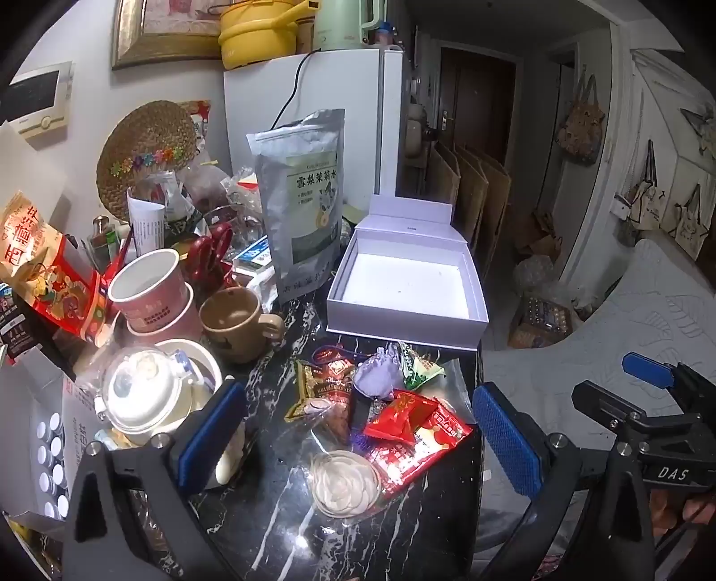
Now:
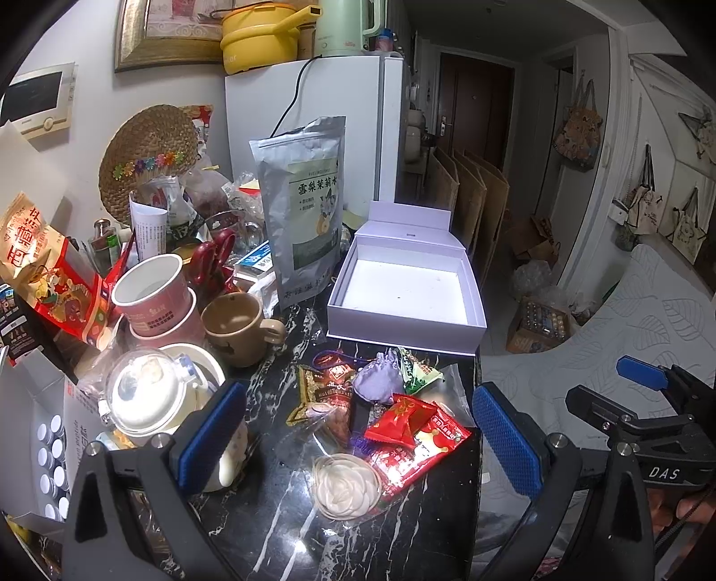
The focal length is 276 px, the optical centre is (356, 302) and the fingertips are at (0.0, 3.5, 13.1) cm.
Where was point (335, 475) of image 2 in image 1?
[333, 472]
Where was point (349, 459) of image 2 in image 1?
[348, 456]
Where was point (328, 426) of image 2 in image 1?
[326, 422]
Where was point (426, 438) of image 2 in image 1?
[426, 434]
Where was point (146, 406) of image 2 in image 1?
[142, 403]
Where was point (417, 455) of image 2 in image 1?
[417, 452]
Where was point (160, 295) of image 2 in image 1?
[156, 290]
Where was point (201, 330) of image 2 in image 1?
[198, 326]
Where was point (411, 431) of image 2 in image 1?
[411, 428]
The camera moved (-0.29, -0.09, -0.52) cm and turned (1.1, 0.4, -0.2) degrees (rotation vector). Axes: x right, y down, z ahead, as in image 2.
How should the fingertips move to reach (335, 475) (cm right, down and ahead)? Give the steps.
Match in image 1: (333, 472)
Lens distortion: too large to triangulate
Depth by eye ≈ 22.7 cm
Right of the camera ≈ -2.1 cm
Down from the camera ≈ 16.7 cm
Offset = (right, down, depth) − fingertips = (-2.1, 16.7, 22.7) − (0.0, 3.5, 13.1) = (-2.1, 13.2, 9.6) cm
Would the fingertips close on that exact spot? no
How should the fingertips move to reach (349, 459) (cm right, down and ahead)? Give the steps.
Match in image 1: (348, 456)
Lens distortion: too large to triangulate
Depth by eye ≈ 23.9 cm
Right of the camera ≈ -0.7 cm
Down from the camera ≈ 15.4 cm
Offset = (right, down, depth) − fingertips = (-0.7, 15.4, 23.9) − (0.0, 3.5, 13.1) = (-0.7, 11.9, 10.8) cm
Would the fingertips close on that exact spot? no
